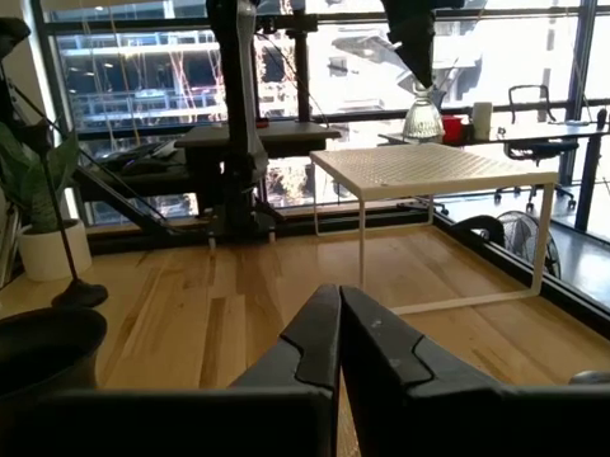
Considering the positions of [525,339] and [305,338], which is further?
[525,339]

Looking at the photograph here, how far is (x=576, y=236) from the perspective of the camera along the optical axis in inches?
117.14

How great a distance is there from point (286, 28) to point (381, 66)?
2.17m

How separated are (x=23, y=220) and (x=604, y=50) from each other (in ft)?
15.44

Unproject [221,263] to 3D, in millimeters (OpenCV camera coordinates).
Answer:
(-133, 56, 658)

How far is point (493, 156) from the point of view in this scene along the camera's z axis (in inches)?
21.94

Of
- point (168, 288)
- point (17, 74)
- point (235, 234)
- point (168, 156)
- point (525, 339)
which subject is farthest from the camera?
point (17, 74)

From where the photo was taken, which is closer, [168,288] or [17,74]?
[168,288]

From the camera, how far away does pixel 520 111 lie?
3.66 m

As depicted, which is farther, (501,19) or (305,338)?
(501,19)

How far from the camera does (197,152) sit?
3.591 feet

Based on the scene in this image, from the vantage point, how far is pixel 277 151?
1128mm

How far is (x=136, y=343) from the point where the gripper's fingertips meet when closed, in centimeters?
40.7

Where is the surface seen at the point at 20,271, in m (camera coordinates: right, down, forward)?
(-0.463, 0.069, 0.665)

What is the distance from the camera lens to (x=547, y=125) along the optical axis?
2.78m

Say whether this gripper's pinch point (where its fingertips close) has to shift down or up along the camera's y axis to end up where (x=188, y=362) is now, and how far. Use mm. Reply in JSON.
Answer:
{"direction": "down", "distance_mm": 116}

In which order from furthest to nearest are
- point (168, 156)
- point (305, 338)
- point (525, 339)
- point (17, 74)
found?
point (17, 74) > point (168, 156) > point (525, 339) > point (305, 338)

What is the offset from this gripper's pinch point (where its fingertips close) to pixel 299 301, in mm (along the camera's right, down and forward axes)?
(-18, 74, 413)

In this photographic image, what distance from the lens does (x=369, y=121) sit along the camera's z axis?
3.56m

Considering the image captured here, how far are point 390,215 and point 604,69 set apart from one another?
419.6 cm

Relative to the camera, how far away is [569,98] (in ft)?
12.23

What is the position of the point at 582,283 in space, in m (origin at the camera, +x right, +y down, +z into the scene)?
(1.576, 0.314, 2.315)

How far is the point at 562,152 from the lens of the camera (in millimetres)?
3217

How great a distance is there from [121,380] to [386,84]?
3.52 meters

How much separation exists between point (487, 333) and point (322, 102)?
3.27 m

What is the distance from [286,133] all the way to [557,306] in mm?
818

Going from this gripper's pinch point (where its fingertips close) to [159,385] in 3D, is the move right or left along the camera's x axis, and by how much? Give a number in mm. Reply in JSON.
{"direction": "left", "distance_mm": 146}
